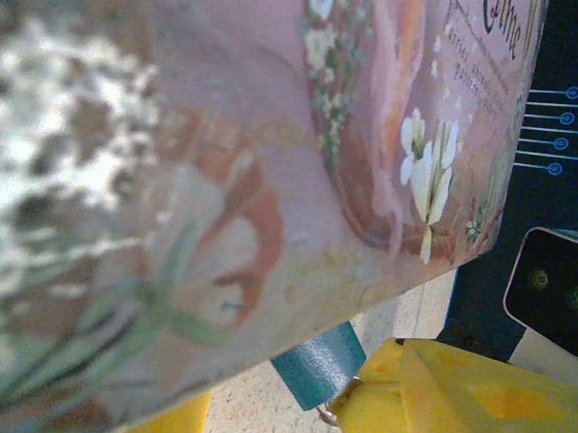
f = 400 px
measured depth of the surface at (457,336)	19.0 centimetres
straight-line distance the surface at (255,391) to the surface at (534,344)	13.1 centimetres
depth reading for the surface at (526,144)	58.7 centimetres
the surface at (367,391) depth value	12.2 centimetres
